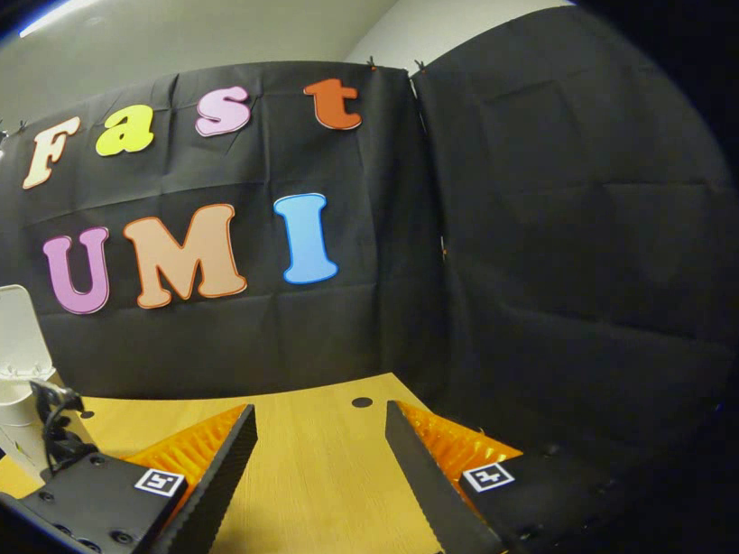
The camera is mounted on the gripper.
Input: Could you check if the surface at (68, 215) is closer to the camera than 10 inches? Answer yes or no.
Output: No
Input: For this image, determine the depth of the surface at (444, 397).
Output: 41.4 inches
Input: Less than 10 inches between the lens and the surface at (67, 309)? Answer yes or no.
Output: No
